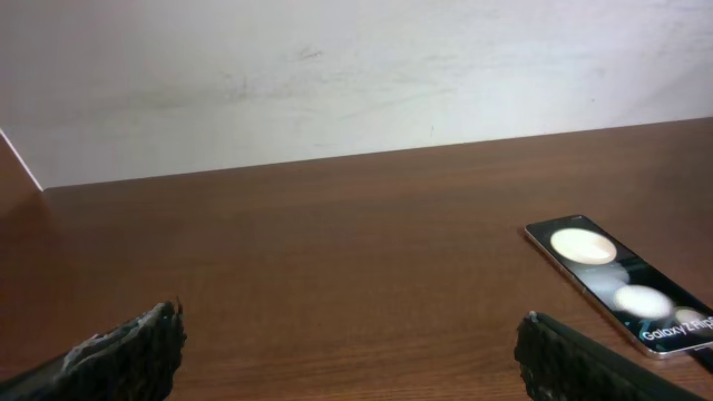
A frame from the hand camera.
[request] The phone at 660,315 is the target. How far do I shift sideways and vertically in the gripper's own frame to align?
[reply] 23.7 centimeters right, 13.1 centimeters down.
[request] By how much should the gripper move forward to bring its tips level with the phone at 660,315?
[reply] 14.1 centimeters.
